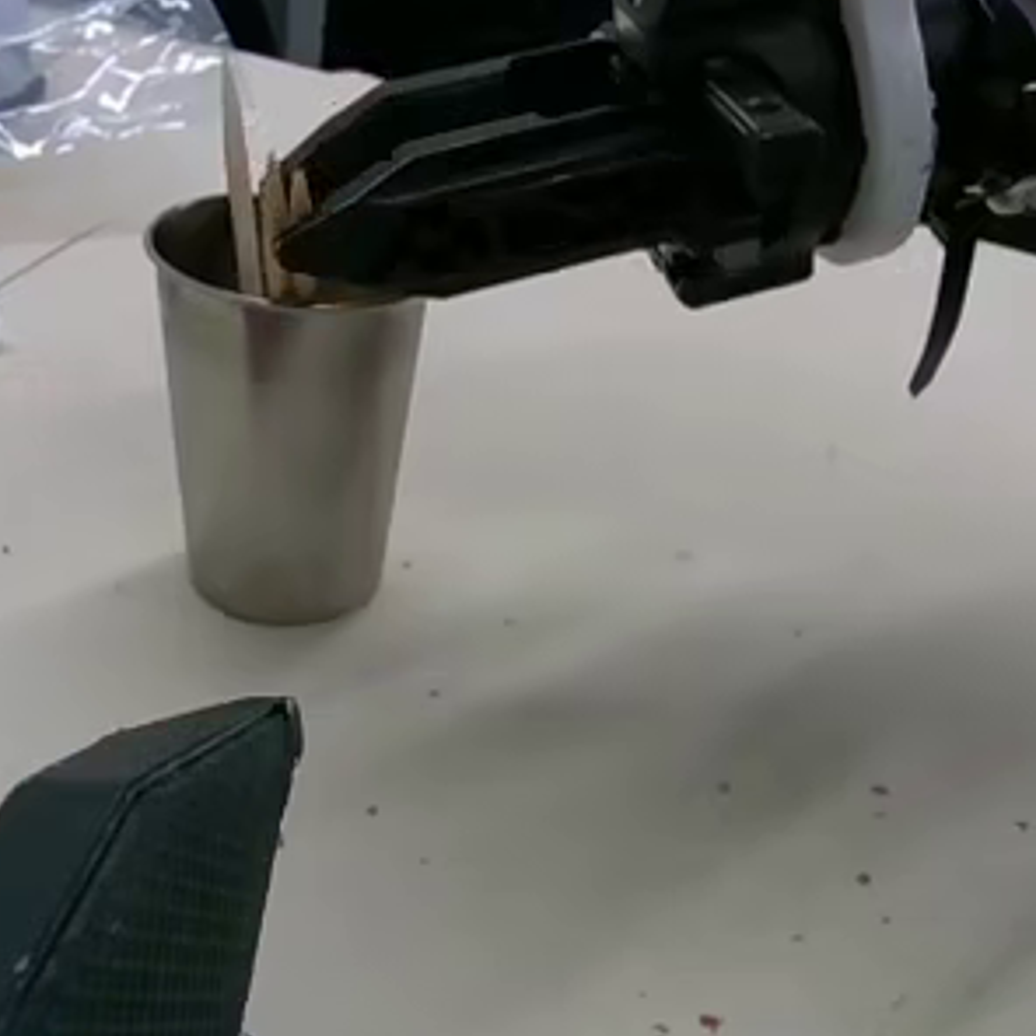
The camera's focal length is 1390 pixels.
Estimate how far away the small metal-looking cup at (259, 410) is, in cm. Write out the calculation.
Real size ≈ 5.4 cm
Opposite edges: (174, 421), (410, 391)
Size in the image = √((410 − 174)² + (421 − 391)²) = 238 px
Distance = focal length × real size ÷ size in the image = 1390 × 5.4 ÷ 238 = 31.5 cm
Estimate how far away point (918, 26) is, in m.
0.246
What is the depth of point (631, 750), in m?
0.327
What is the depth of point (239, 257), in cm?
28.8
